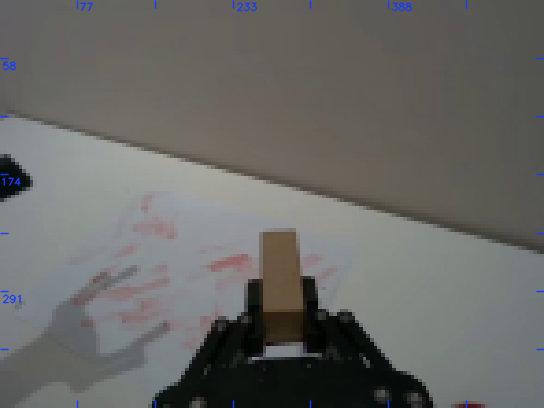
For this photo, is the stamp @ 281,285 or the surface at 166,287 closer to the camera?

Of the two, the stamp @ 281,285 and the surface at 166,287, the one nearest the camera is the stamp @ 281,285.

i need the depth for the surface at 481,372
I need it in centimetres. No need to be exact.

Seen from the camera, the surface at 481,372 lies at a depth of 31cm.

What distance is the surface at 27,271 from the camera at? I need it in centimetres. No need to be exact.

Looking through the camera, the surface at 27,271 is about 41cm away.

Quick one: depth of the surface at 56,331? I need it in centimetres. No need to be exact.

The surface at 56,331 appears at a camera distance of 35cm.

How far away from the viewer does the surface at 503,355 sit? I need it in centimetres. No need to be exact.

The image puts the surface at 503,355 at a depth of 32cm.

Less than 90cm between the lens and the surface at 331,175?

Yes.

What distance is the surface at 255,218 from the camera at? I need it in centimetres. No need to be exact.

The estimated depth of the surface at 255,218 from the camera is 43cm.

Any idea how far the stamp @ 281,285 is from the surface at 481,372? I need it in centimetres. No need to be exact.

The direct distance between the stamp @ 281,285 and the surface at 481,372 works out to 27cm.

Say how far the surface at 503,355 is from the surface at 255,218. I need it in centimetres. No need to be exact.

The surface at 255,218 lies at a distance from the surface at 503,355 of about 30cm.

